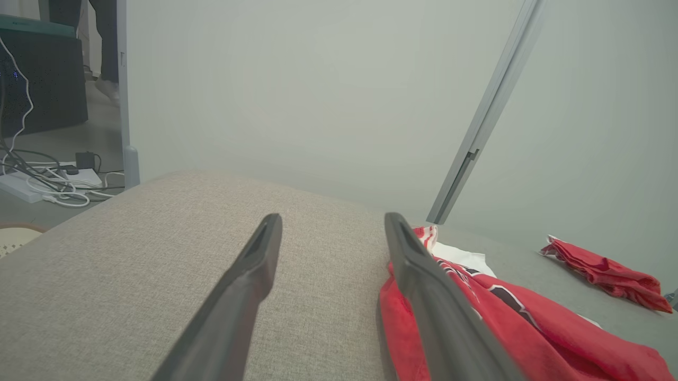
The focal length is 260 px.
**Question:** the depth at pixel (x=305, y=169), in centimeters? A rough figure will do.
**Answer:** It's 80 cm away.

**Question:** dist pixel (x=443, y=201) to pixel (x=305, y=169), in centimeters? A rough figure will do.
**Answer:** That's roughly 45 cm.

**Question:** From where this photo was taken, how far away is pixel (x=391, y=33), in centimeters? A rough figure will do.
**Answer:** 64 cm from the camera.

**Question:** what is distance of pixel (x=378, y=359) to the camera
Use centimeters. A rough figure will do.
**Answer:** Approximately 22 cm.

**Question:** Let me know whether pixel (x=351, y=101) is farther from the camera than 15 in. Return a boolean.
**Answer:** true

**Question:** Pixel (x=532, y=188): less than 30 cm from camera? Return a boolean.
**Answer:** false

